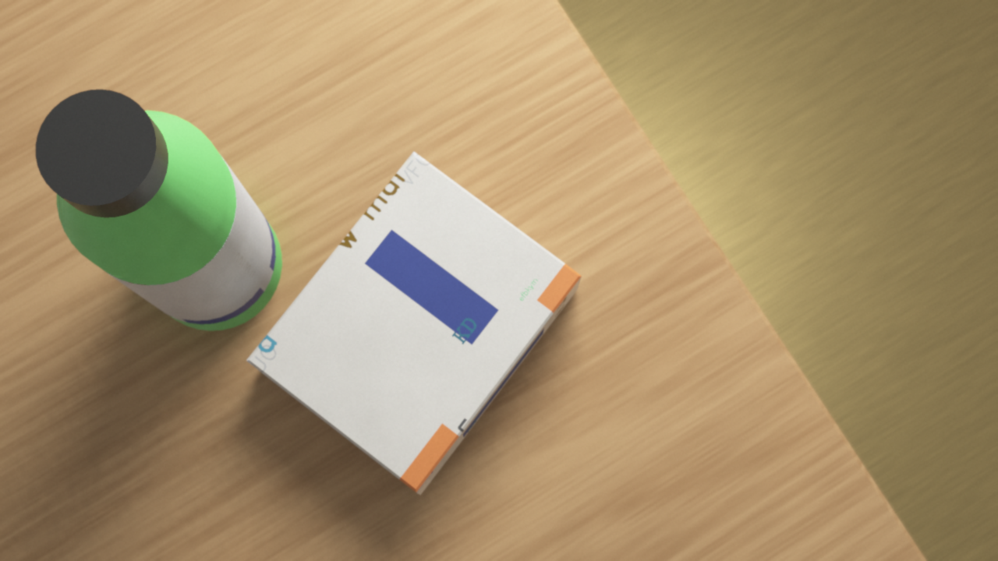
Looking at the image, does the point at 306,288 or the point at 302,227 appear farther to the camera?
the point at 302,227

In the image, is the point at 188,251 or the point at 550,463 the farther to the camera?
the point at 550,463

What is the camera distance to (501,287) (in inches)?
17.99

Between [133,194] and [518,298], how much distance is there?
153 mm

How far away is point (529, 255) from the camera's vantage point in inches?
18.07

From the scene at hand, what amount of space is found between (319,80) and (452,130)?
5.2cm

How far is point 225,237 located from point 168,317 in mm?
98

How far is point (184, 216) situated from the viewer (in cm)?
36.9

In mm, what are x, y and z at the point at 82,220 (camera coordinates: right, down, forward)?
(-110, -16, 363)

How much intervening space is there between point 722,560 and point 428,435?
0.362 ft

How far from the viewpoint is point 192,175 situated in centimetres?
36.9

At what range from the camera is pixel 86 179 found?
0.339 m

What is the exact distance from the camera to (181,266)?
0.384 metres

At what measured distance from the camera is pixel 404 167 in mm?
465

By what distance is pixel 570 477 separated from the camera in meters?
0.472

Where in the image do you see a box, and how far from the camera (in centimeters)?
(415, 322), 45.5 centimeters

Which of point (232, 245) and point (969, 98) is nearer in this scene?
point (232, 245)

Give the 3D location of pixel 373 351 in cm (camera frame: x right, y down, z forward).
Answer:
(-4.2, 2.3, 45.3)
